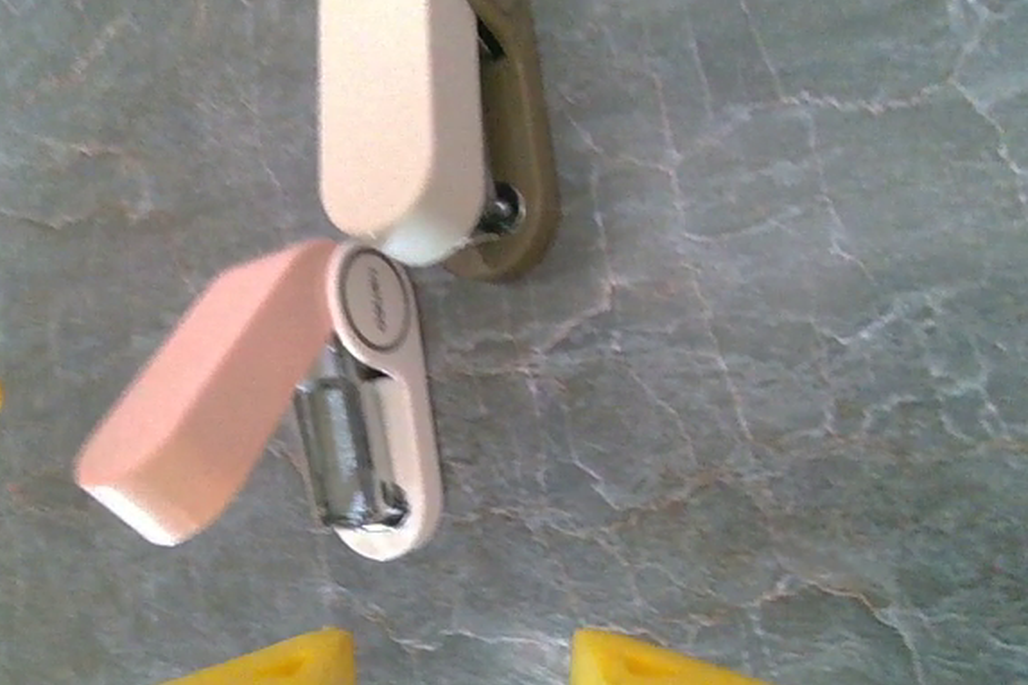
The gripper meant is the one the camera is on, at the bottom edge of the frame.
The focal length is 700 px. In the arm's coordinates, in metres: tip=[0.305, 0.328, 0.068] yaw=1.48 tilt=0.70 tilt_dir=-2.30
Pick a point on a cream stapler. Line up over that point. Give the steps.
Cream stapler: pixel (400, 101)
Going straight down, the gripper lands at: (605, 572)
Offset right in the image ≈ -0.016 m
Offset up in the image ≈ 0.079 m
Image right, in the arm's axes = (cos(yaw), sin(yaw)) = (cos(1.48), sin(1.48)) = (0.091, 0.996)
Image up, in the arm's axes = (-sin(yaw), cos(yaw)) = (-0.996, 0.091)
Move = offset right × image right + offset up × image up = -0.016 × (0.091, 0.996) + 0.079 × (-0.996, 0.091) = (-0.080, -0.009) m
New position = tip + move = (0.305, 0.328) + (-0.080, -0.009) = (0.225, 0.319) m
Distance to move = √((-0.080)² + (-0.009)²) = 0.081 m
Lined up before moving (within 0.02 m)? 0.081 ≥ 0.02, so no
